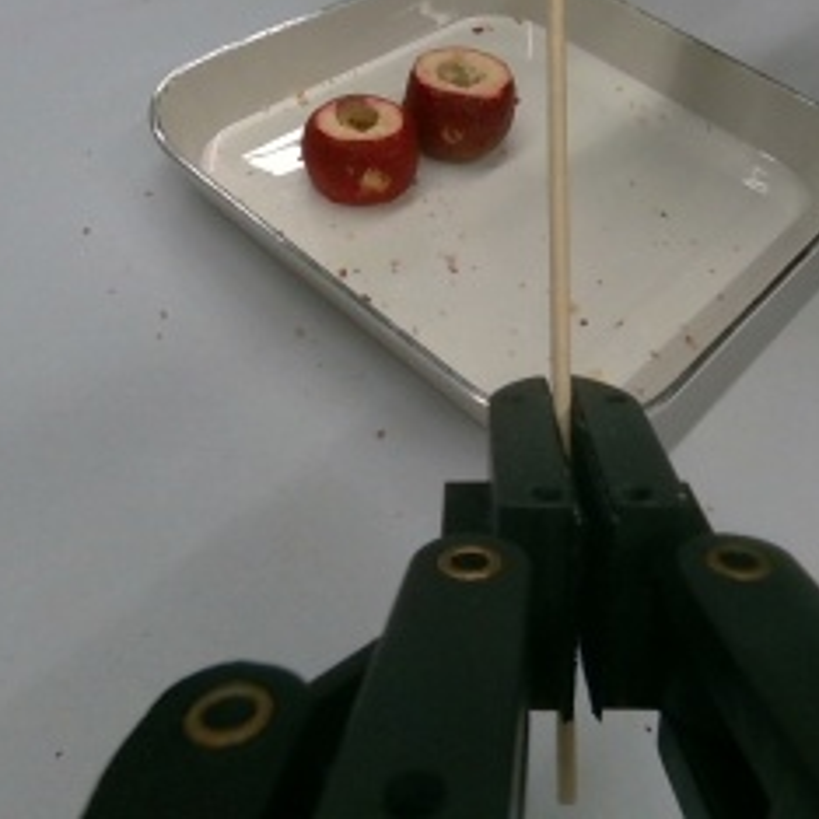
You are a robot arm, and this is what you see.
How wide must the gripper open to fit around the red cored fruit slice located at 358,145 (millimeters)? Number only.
28

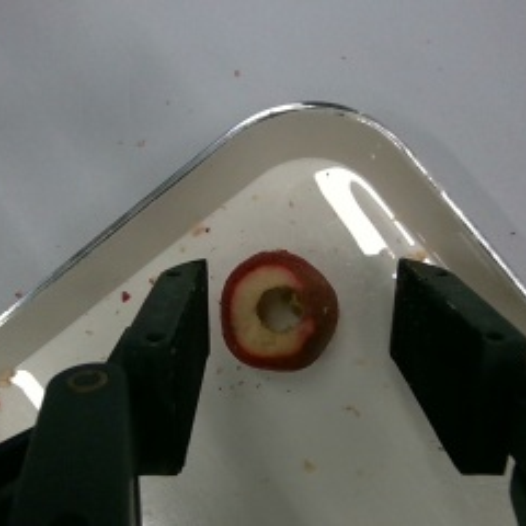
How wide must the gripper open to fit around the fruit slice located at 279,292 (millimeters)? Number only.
27

